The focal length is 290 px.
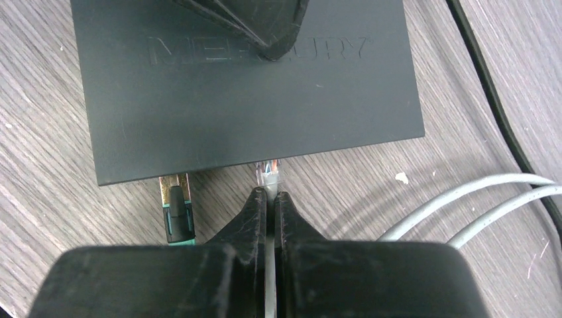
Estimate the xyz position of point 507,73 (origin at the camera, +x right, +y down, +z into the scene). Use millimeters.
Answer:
(180, -70, 222)

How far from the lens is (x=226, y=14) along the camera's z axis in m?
0.099

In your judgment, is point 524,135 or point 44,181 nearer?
point 44,181

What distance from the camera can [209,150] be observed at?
0.398ft

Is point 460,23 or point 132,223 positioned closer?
point 132,223

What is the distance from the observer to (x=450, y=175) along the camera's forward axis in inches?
7.78

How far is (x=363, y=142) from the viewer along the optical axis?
14.6cm

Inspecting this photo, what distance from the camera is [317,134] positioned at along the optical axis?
0.138 metres

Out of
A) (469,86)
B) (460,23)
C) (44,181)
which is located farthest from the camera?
(469,86)

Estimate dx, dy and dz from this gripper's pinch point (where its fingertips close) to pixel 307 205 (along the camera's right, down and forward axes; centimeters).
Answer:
(2.0, 0.6, 1.1)

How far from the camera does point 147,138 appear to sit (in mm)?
114

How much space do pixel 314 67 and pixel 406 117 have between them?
0.191 ft

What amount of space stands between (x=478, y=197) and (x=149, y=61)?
0.228 meters

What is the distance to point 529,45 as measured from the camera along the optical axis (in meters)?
0.232

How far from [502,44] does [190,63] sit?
24.1cm

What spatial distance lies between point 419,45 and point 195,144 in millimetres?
167

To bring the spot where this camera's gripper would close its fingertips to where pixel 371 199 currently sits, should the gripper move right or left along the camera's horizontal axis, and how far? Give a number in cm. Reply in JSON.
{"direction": "right", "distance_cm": 6.1}

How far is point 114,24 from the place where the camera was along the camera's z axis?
11.3cm

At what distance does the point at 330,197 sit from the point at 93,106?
0.405 ft

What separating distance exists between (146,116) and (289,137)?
0.202 feet

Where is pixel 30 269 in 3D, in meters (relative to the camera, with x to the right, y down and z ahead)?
(-0.102, 0.044, 0.118)

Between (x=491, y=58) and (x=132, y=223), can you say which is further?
(x=491, y=58)

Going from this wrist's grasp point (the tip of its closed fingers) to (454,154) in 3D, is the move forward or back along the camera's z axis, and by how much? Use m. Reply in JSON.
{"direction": "forward", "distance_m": 0.050}

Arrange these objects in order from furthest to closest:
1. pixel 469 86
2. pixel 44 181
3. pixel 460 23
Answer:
1. pixel 469 86
2. pixel 460 23
3. pixel 44 181

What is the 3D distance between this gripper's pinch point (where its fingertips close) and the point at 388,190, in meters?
0.079

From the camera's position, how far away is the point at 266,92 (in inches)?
5.11

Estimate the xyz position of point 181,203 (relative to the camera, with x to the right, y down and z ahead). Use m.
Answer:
(-0.042, 0.018, 0.124)
